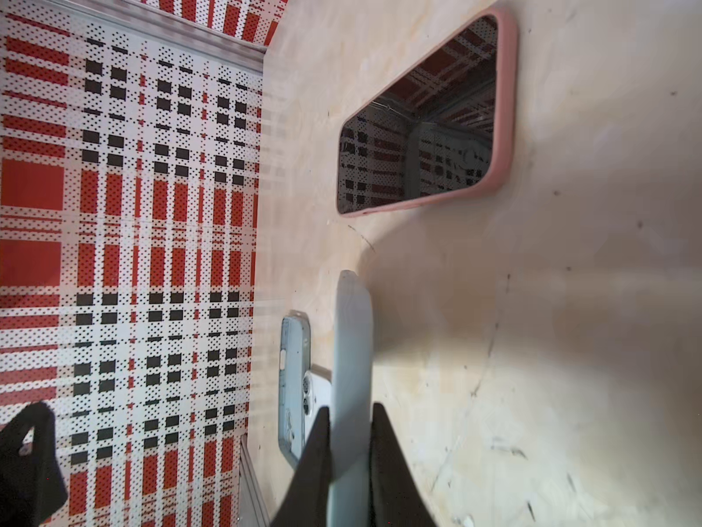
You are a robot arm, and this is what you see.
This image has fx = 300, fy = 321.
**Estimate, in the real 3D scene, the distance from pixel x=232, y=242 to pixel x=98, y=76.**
About 33.7 cm

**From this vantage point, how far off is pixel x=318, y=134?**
About 30.9 cm

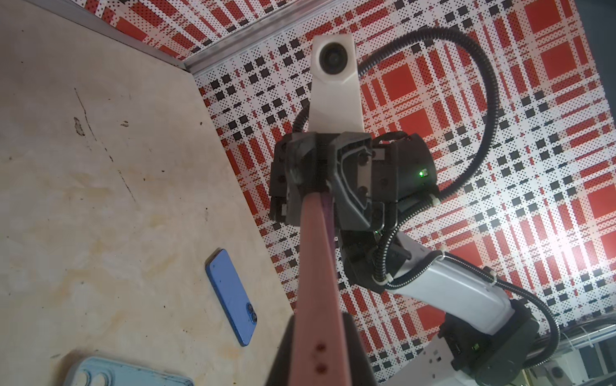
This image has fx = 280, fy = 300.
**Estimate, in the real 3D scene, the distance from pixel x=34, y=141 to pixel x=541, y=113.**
About 94.4 cm

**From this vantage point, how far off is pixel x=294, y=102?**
About 72.3 cm

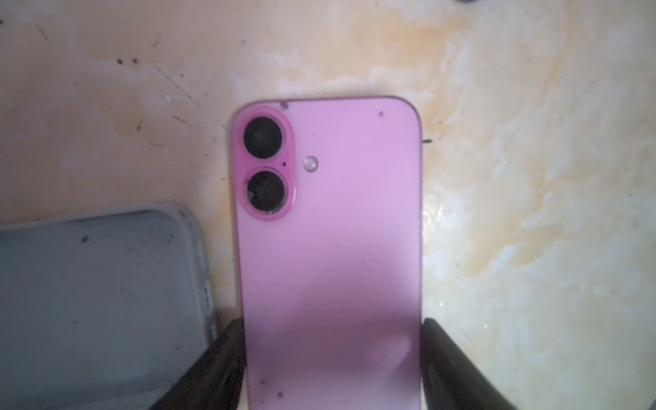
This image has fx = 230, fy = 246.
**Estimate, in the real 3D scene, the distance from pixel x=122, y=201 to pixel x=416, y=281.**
About 11.6 cm

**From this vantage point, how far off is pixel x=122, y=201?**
About 8.9 cm

